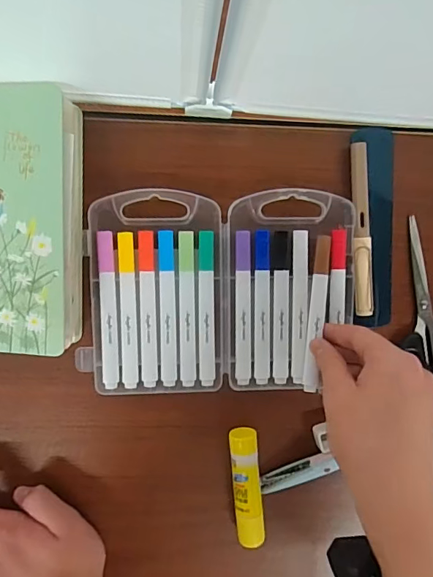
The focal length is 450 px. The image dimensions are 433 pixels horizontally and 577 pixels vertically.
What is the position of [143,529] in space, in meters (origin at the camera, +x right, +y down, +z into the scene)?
(-0.067, 0.222, 0.410)

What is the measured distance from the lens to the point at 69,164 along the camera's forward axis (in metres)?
0.312

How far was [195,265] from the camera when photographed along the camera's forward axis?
0.357m

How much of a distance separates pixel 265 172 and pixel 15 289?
0.696 ft

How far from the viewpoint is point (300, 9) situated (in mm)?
804

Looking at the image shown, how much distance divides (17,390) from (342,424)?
25.9 cm

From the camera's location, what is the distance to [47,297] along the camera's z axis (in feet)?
1.044

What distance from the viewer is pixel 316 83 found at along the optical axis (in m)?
0.845

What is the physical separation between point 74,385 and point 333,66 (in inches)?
29.48

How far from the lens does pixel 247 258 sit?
1.181 ft

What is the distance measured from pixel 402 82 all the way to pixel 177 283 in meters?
0.668

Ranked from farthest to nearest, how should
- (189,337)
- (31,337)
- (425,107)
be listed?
1. (425,107)
2. (189,337)
3. (31,337)

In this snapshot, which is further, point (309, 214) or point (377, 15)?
point (377, 15)

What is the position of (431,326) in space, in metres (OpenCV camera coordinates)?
(0.185, 0.033, 0.383)

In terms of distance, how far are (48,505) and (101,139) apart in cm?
29.8

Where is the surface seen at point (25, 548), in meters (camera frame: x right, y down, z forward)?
(-0.151, 0.206, 0.353)

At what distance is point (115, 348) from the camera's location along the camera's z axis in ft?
1.179

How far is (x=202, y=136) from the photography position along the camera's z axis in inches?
13.92

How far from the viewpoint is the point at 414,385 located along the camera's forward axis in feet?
0.920

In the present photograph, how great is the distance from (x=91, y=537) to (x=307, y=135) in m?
0.380

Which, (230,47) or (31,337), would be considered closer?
(31,337)

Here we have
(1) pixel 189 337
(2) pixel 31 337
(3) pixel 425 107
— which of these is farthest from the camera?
(3) pixel 425 107

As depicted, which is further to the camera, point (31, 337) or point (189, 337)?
point (189, 337)
